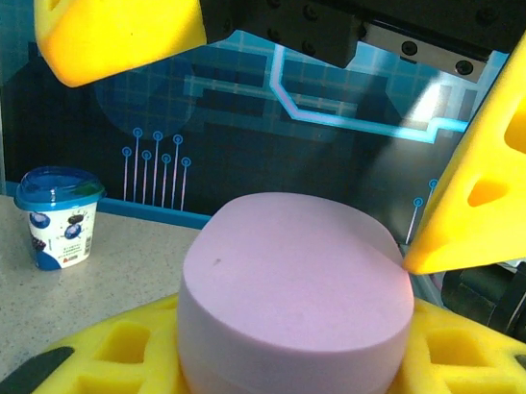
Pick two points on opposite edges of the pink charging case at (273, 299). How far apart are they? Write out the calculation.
Physical size: about 3.7 cm
Edges: (179, 299), (413, 299)
Size in pixels = 413 - 179 = 234 px
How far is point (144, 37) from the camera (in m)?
0.115
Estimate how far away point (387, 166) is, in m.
0.664
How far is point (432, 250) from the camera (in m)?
0.062
